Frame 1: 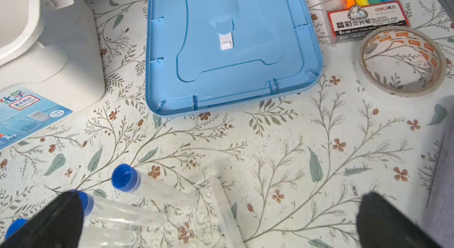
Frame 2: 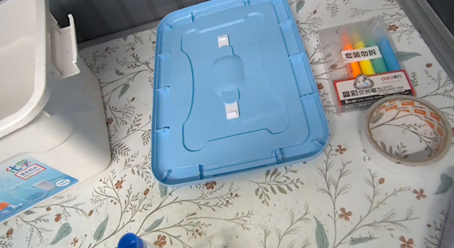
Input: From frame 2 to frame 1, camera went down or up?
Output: down
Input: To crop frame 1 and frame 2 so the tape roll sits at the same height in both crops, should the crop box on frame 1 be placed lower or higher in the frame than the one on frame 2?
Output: higher
